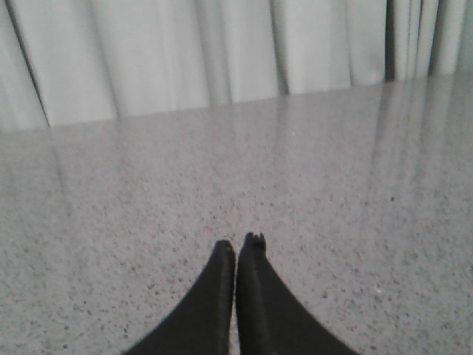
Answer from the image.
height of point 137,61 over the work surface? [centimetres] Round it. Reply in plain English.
Relative to the work surface, the height of point 137,61 is 9cm.
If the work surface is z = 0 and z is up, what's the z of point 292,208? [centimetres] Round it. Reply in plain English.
Measured up from the work surface, point 292,208 is at 0cm.
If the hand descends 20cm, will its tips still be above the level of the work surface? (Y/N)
N
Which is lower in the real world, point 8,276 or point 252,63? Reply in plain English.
The one that's lower is point 8,276.
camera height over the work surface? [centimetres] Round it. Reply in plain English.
The lens's height over the work surface is 17cm.
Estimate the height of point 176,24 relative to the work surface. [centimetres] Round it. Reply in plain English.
Relative to the work surface, the height of point 176,24 is 14cm.
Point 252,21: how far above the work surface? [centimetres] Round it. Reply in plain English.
Measured up from the work surface, point 252,21 is at 14cm.
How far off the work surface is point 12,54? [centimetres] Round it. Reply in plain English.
Point 12,54 is 12cm above the work surface.
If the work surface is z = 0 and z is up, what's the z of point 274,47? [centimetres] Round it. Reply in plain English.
Measured up from the work surface, point 274,47 is at 9cm.
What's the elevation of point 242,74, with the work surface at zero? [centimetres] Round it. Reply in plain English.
Measured up from the work surface, point 242,74 is at 5cm.
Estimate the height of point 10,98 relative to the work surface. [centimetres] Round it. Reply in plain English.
Measured up from the work surface, point 10,98 is at 6cm.
